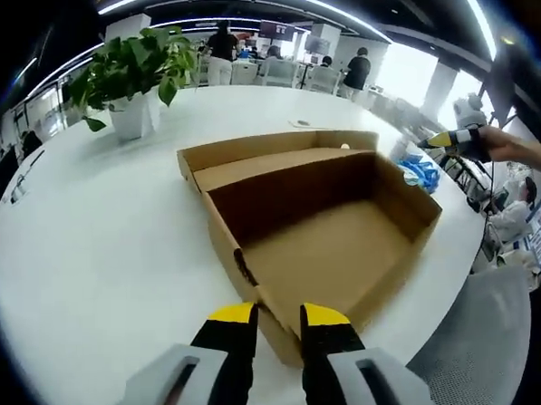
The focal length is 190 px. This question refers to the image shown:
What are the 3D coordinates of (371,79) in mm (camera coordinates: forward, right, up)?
(3560, 2440, 3150)

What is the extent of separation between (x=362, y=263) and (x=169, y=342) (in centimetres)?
23.8

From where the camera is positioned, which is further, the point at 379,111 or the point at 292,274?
the point at 379,111

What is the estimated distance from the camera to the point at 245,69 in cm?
229.2

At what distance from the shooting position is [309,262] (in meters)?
0.204

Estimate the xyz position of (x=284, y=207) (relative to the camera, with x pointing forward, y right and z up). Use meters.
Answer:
(0.231, 0.018, -0.007)

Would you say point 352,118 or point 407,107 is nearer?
point 352,118

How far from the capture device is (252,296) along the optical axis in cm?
12.1

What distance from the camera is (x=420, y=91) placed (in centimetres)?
272.1

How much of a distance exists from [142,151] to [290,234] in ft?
1.209

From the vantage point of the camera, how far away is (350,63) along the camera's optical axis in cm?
250.3

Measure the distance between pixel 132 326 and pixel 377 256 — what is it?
0.308m

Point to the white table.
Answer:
(99, 243)

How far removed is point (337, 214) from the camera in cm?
26.5

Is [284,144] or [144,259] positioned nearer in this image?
[144,259]

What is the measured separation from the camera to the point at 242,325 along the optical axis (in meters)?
0.077

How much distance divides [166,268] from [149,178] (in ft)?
0.608

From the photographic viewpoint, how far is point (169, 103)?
1.074ft
